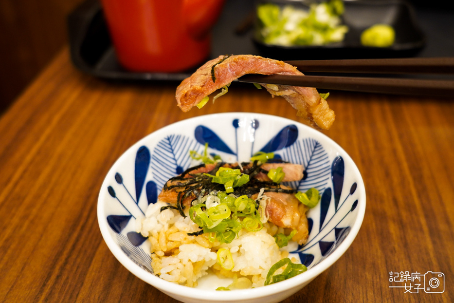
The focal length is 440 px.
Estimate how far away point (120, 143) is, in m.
0.274
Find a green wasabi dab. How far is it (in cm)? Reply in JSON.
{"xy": [378, 36], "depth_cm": 33.8}
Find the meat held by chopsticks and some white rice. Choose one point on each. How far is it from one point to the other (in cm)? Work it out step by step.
Meat held by chopsticks: at (261, 66), depth: about 18.2 cm
White rice: at (203, 251), depth: about 17.6 cm
Offset across the image: about 8.0 cm
Depth offset = 18.2 - 17.6 = 0.6 cm
Straight-line distance = sqrt(offset across the image^2 + depth offset^2) = sqrt(8.0^2 + 0.6^2) = 8.0 cm
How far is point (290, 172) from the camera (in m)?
0.206
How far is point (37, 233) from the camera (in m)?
0.213
